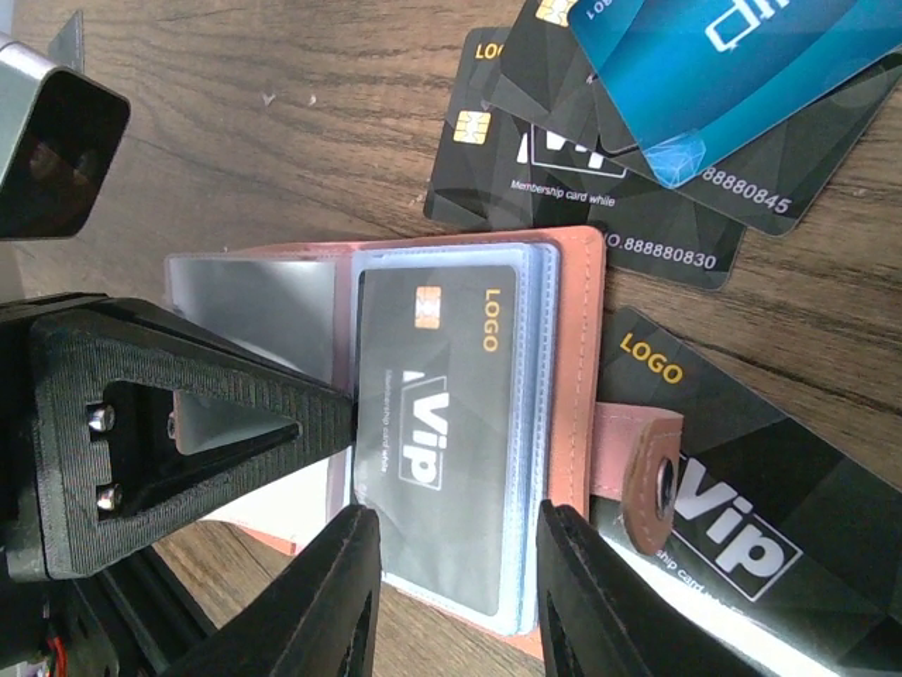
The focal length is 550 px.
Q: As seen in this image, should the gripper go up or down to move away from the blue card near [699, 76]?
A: down
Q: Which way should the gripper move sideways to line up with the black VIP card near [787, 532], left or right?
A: right
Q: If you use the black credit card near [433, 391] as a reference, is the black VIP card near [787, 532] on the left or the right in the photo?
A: right
